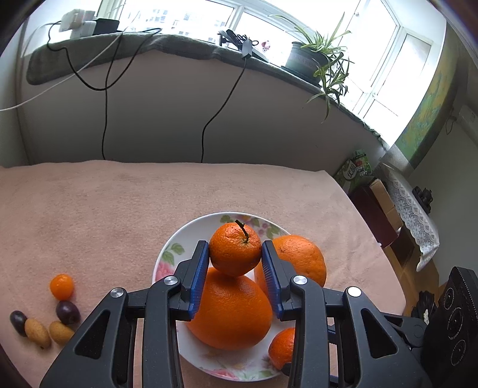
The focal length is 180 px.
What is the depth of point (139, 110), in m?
0.301
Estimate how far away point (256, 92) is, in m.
0.371
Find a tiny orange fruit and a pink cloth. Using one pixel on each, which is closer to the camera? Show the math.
Tiny orange fruit: pixel (234, 245), depth ≈ 11.0 cm
Pink cloth: pixel (98, 223), depth ≈ 16.7 cm
Comparison: 11.0 < 16.7
Closer: tiny orange fruit
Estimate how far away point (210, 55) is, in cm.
27.5
